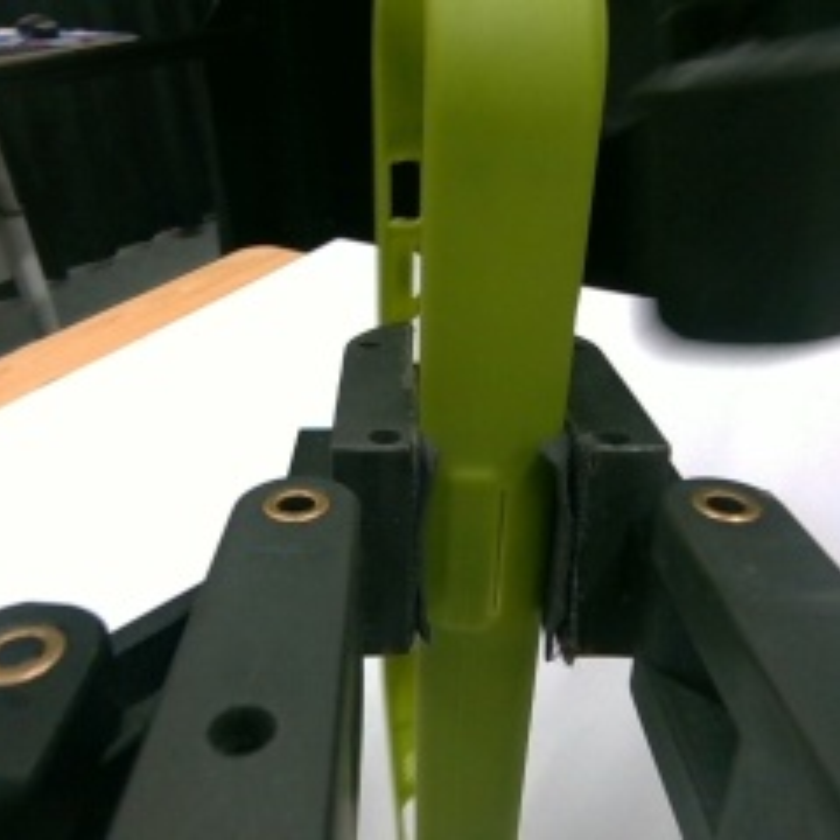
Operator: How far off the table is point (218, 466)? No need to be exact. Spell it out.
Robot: zero centimetres
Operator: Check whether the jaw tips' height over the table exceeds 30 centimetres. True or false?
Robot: false
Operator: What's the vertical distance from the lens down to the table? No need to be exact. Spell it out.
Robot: twenty-one centimetres
